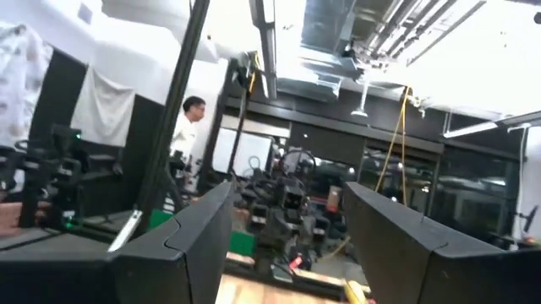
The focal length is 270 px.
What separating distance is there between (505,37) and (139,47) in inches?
171.24

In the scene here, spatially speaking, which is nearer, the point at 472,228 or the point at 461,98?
the point at 461,98

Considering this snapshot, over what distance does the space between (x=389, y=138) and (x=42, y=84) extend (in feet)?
15.439

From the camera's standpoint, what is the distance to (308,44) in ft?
11.964

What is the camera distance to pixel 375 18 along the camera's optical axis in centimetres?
306.1

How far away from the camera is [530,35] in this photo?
9.549 feet

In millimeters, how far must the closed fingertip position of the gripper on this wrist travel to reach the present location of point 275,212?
509

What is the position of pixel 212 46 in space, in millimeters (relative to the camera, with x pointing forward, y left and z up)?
(3721, 760, 1410)

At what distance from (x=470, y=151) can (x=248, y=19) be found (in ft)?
14.303

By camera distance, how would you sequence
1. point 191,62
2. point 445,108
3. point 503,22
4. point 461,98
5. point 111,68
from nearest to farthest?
point 191,62, point 503,22, point 111,68, point 461,98, point 445,108

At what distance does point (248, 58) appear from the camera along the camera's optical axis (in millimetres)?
3808

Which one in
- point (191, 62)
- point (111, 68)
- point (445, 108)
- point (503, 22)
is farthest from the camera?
point (445, 108)

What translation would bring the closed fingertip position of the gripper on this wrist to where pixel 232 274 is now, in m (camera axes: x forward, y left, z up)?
(0.631, 0.107, -0.317)

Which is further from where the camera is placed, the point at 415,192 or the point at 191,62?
the point at 415,192

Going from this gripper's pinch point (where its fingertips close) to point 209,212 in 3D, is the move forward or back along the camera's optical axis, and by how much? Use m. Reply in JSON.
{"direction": "back", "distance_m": 0.031}

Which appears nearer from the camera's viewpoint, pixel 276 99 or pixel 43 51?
pixel 43 51

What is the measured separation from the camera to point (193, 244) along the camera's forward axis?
6.3cm

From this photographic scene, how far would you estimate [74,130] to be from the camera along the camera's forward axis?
0.738 meters

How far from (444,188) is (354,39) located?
10.242ft

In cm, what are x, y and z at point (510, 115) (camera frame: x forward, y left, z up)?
(417.4, -372.9, 53.1)

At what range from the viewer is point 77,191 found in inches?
30.18

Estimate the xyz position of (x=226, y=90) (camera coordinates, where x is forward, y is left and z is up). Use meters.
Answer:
(3.840, 0.581, 0.825)

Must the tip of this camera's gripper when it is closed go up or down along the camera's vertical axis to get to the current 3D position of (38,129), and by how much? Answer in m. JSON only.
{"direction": "up", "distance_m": 0.209}

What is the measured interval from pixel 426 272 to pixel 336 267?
383.4 centimetres

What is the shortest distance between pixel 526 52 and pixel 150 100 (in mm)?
4705

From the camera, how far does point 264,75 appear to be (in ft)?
13.652

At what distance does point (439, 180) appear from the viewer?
4.741m
